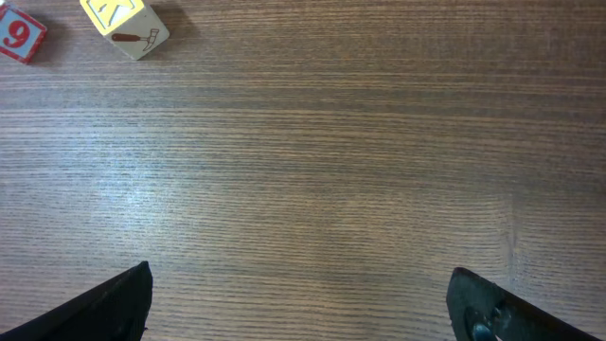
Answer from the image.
Direction to move the gripper sideways, away from the airplane-marked cube at <125, 19>: right.
In the image, the sideways direction toward the red-edged cube at <22, 29> for the gripper is left.
